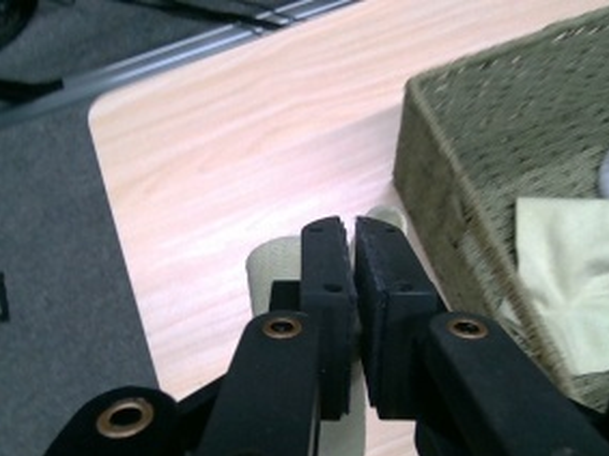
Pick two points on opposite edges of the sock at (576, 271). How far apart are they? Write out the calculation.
Actual size ≈ 12.5 cm
Edge pixels: (571, 201), (584, 372)
Size in pixels = √((584 − 571)² + (372 − 201)²) = 171 px
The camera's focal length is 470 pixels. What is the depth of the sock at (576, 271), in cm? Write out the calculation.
Depth = focal length × actual size ÷ size in pixels = 470 × 12.5 ÷ 171 = 34.4 cm
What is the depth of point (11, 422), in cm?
96.2
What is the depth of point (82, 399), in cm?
96.7
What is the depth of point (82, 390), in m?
0.972
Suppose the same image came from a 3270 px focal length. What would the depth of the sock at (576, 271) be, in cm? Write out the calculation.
Depth = focal length × actual size ÷ size in pixels = 3270 × 12.5 ÷ 171 = 239.0 cm
